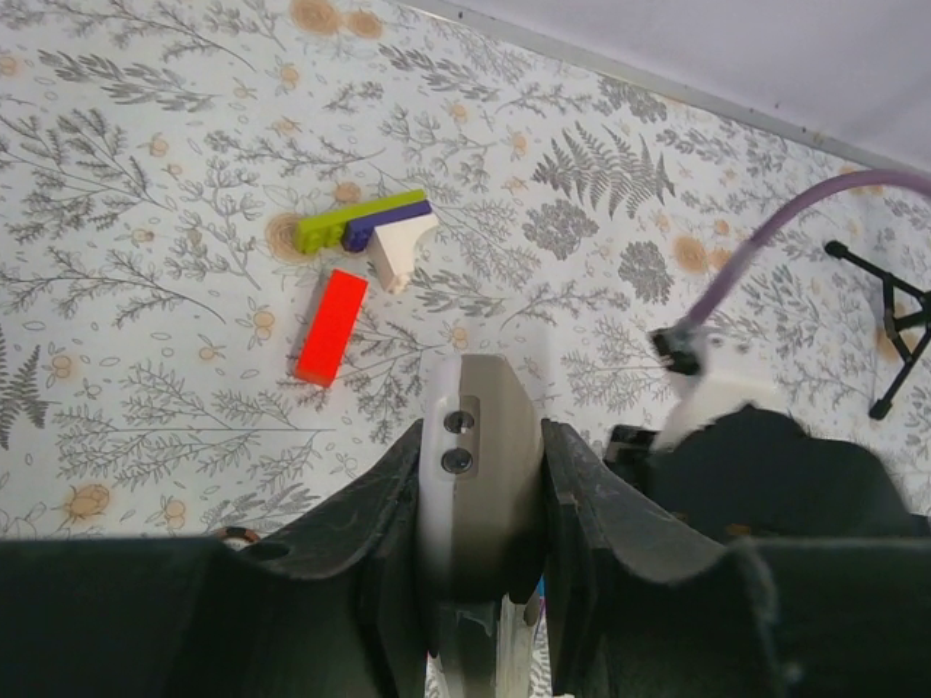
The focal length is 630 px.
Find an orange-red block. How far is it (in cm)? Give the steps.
Position in the image: (330, 330)
Opposite edges: (311, 382), (352, 274)
Size in the image = √((352 - 311)² + (382 - 274)²) = 116 px
Physical size ≈ 7.8 cm
Distance from the camera = focal length · physical size / size in the image = 630 · 7.8 / 116 = 42.4 cm
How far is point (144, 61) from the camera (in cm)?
43.9
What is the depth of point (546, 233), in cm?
53.5
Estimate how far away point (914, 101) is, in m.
0.70
